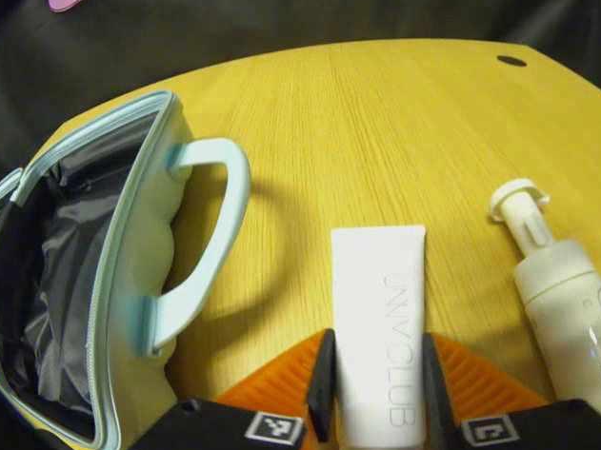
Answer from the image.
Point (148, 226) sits 15.9 centimeters from the camera.
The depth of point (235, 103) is 36.0 centimeters.
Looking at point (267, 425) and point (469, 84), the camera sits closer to point (267, 425).
